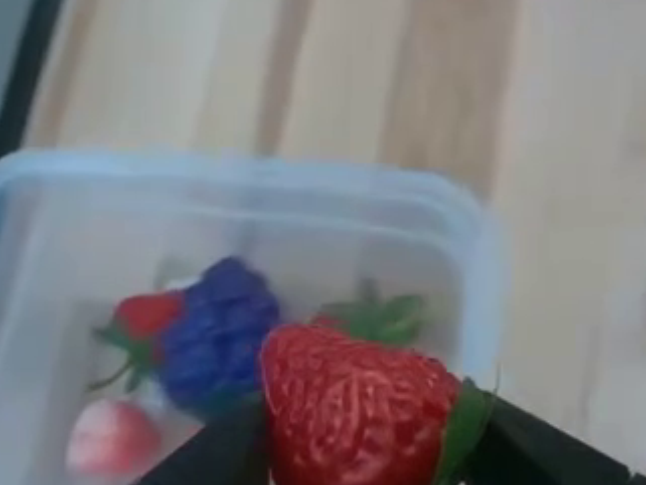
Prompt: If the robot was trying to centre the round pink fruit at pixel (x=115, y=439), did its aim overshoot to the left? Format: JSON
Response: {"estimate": "no"}

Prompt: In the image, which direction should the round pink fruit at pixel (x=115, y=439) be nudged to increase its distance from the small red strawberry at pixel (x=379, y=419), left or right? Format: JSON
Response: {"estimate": "left"}

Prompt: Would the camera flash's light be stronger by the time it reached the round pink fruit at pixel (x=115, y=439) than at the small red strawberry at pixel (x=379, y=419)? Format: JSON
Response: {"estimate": "no"}

